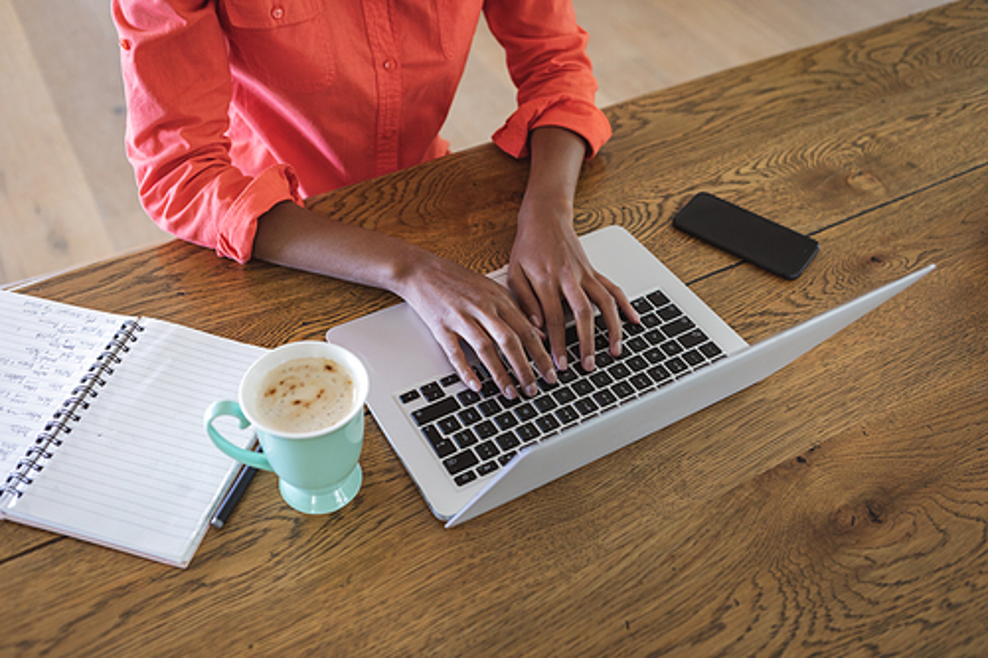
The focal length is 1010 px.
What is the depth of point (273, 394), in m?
0.642
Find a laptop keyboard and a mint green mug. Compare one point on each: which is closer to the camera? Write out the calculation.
Laptop keyboard: pixel (564, 402), depth ≈ 73.6 cm
Mint green mug: pixel (301, 451), depth ≈ 62.2 cm
Depths: 62.2 < 73.6
Answer: mint green mug
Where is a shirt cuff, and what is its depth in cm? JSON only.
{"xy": [554, 117], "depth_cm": 95.3}
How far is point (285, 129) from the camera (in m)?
1.015
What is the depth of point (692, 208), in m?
0.906
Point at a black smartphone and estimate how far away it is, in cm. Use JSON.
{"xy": [747, 236], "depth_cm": 88.1}
